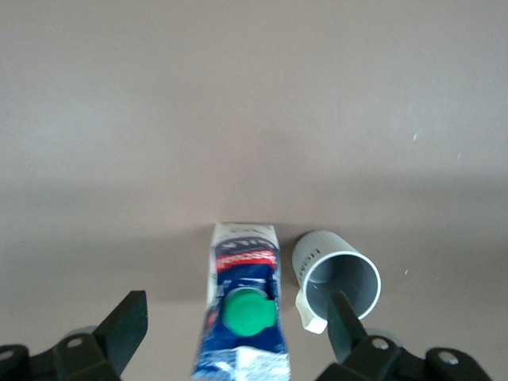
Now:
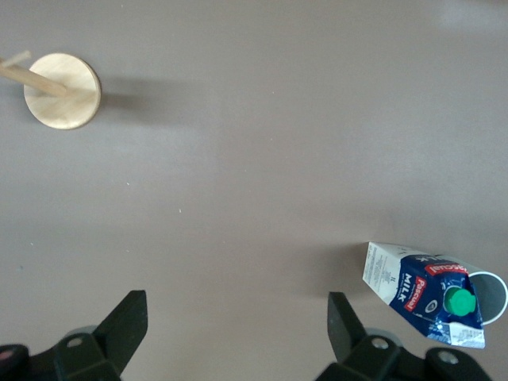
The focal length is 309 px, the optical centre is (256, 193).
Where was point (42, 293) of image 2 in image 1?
out of view
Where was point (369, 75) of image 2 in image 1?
out of view
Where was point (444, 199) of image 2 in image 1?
[311, 154]
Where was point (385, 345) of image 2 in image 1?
on the gripper
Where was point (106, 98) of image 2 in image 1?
out of view
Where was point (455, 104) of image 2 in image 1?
[310, 18]
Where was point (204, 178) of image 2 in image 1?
out of view
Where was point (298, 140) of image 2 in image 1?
[97, 93]
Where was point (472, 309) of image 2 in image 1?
[270, 323]
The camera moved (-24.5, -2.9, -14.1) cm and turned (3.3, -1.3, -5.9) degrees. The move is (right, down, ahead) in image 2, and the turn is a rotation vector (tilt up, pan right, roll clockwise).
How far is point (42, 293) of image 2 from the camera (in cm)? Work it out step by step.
Match in image 1: out of view, so can't triangulate
Depth by eye ≈ 55.3 cm
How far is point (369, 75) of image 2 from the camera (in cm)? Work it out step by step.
Match in image 1: out of view, so can't triangulate
Depth by eye ≈ 51.8 cm
